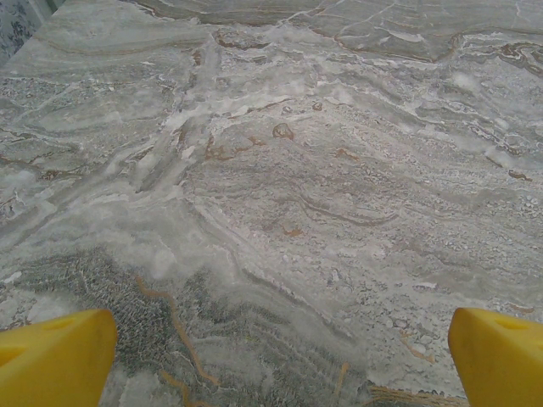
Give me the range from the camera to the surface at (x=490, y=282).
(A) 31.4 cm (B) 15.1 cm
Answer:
(B)
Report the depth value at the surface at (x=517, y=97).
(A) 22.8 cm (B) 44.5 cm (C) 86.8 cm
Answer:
(A)
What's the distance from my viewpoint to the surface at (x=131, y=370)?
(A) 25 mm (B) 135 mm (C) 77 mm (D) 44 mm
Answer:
(B)
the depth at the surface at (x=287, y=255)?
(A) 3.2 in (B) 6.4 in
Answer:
(B)
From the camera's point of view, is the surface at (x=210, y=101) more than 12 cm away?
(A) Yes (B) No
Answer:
(A)
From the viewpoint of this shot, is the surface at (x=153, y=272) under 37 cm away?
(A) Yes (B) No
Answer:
(A)
